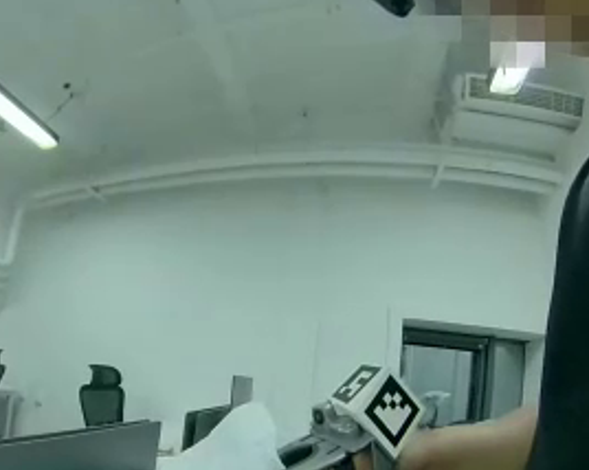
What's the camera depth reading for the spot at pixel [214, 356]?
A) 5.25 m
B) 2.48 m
B
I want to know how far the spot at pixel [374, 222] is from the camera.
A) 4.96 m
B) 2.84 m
B
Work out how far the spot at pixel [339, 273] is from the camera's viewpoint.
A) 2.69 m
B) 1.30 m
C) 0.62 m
A
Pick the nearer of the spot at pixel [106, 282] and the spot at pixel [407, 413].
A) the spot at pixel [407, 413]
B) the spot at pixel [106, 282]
A
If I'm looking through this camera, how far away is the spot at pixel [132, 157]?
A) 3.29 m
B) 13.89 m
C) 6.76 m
A
